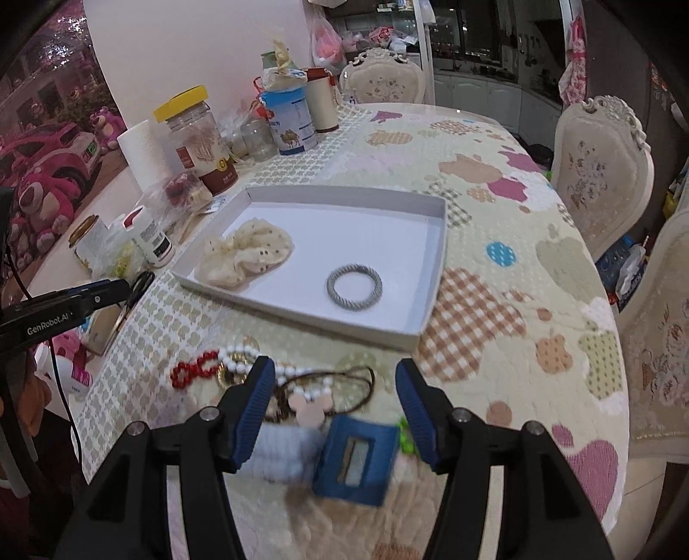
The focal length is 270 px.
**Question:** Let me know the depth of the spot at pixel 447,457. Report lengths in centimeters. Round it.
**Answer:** 6 cm.

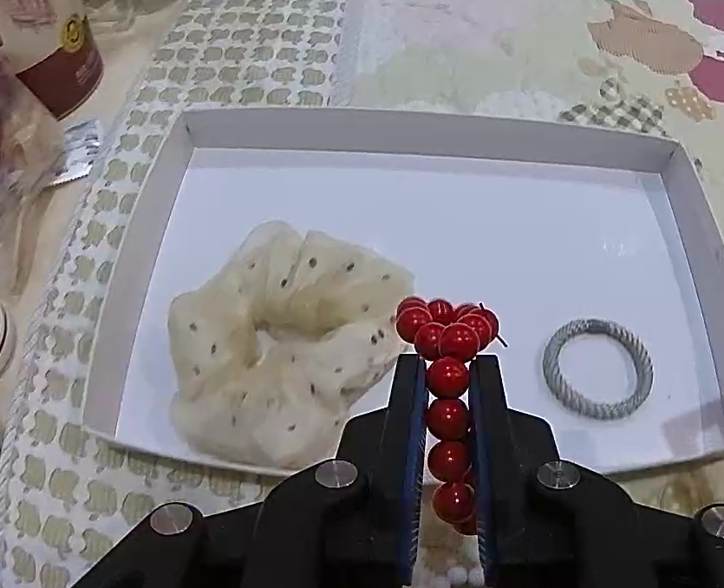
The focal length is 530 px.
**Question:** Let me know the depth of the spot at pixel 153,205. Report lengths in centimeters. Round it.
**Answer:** 30 cm.

